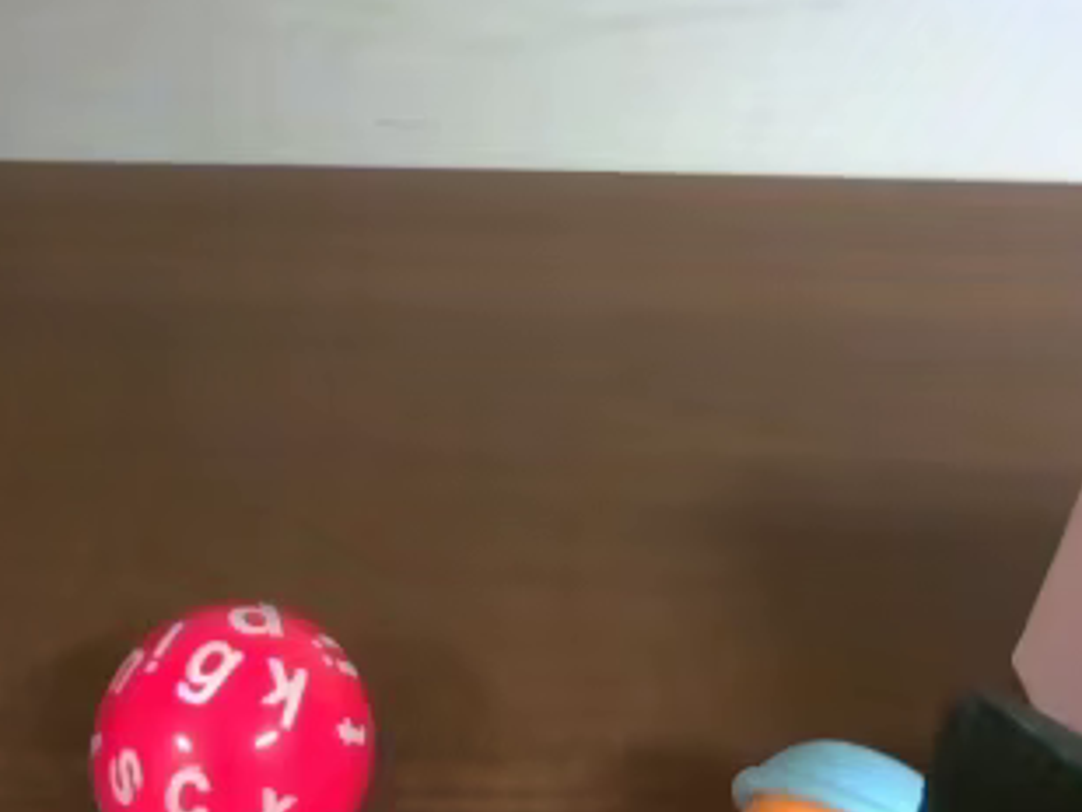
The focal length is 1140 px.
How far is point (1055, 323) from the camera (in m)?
0.479
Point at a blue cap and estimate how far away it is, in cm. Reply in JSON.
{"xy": [828, 771], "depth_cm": 23.7}
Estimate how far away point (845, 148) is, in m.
0.605
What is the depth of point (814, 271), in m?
0.522
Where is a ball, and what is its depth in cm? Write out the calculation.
Location: (236, 719)
Edge pixels: (92, 749), (372, 749)
Size in the image = 372 - 92 = 280 px
Actual size ≈ 6.1 cm
Depth = focal length · actual size / size in the image = 1140 · 6.1 / 280 = 24.8 cm
